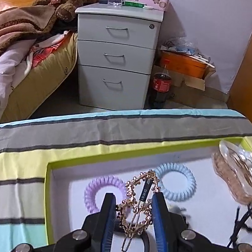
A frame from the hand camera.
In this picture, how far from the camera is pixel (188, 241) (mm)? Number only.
66
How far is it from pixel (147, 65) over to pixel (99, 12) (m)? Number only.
0.350
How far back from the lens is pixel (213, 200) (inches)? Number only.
8.1
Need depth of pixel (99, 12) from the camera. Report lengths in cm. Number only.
75.4
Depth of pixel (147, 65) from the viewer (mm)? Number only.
903
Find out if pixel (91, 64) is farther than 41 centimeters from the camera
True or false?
true
